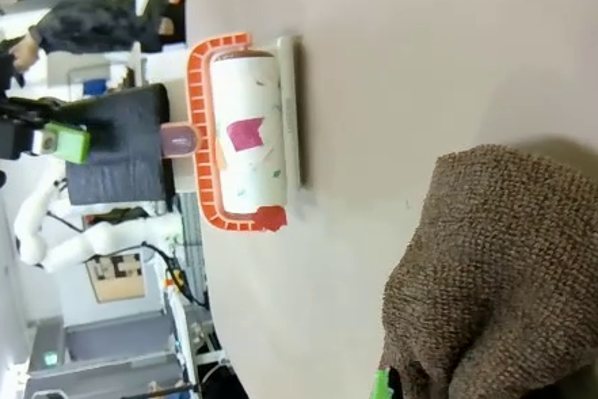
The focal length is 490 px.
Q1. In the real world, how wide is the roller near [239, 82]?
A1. 2.6 inches

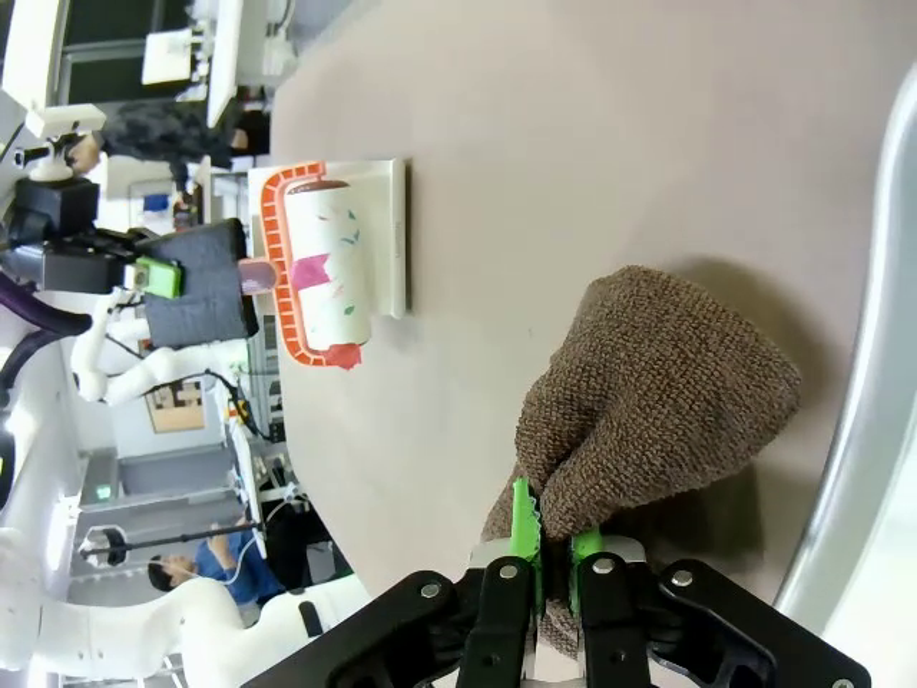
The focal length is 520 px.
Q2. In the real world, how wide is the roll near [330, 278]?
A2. 1.9 inches

